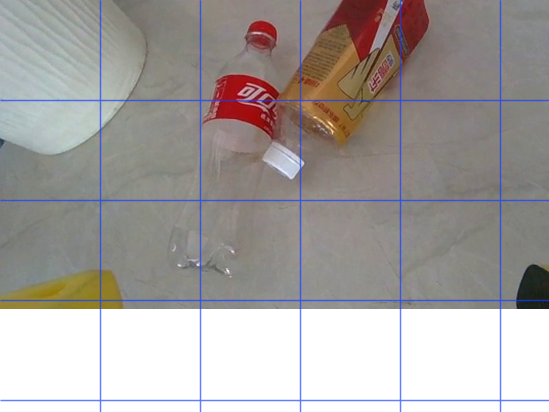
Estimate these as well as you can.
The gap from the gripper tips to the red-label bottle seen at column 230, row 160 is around twenty-four centimetres.
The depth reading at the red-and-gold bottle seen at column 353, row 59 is thirty centimetres.
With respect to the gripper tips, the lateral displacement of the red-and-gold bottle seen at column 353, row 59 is three centimetres to the right.
